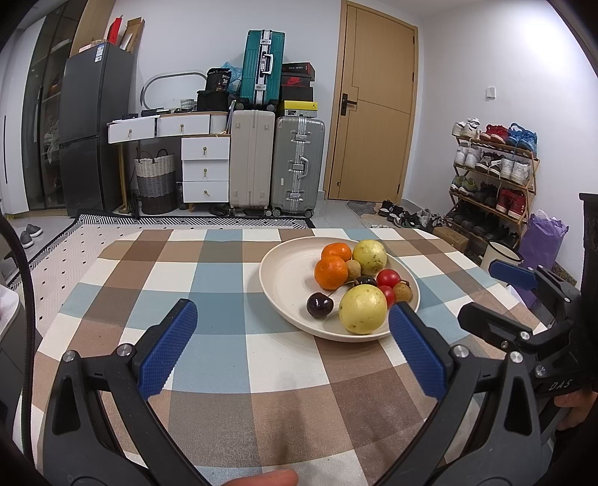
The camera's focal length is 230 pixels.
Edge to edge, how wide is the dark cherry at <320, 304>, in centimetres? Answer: Approximately 3.1 centimetres
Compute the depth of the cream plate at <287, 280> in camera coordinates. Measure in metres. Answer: Approximately 0.339 metres
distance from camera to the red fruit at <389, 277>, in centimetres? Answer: Approximately 31.8 centimetres
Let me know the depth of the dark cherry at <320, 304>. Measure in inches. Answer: Approximately 10.5 inches
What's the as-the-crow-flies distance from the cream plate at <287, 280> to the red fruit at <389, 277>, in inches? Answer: Approximately 6.0 inches
